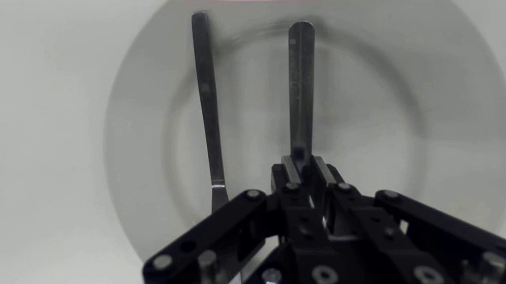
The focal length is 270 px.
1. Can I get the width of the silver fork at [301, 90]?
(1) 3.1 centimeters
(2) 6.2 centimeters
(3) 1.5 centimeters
(3) 1.5 centimeters
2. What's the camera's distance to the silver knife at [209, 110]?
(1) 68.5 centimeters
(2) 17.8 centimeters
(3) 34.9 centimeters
(2) 17.8 centimeters
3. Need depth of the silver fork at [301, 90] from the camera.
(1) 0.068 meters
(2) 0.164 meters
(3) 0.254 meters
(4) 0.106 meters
(2) 0.164 meters
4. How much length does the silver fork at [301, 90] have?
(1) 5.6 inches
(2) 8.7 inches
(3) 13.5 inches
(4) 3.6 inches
(4) 3.6 inches
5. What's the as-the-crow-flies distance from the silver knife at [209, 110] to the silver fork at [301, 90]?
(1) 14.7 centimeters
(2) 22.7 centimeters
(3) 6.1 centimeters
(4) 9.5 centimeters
(3) 6.1 centimeters
